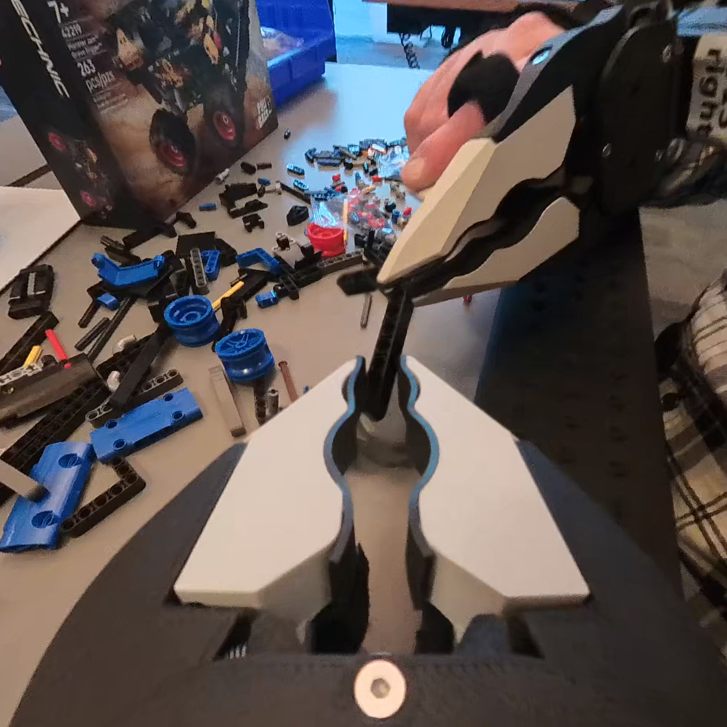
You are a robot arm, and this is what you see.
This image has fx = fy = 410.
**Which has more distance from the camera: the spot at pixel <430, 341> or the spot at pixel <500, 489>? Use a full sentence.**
In this photo, of the spot at pixel <500, 489> and the spot at pixel <430, 341>, the more distant one is the spot at pixel <430, 341>.

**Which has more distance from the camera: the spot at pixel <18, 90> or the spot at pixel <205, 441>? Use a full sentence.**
In this photo, of the spot at pixel <205, 441> and the spot at pixel <18, 90>, the more distant one is the spot at pixel <18, 90>.

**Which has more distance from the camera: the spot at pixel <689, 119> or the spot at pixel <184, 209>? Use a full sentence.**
In this photo, of the spot at pixel <184, 209> and the spot at pixel <689, 119>, the more distant one is the spot at pixel <184, 209>.

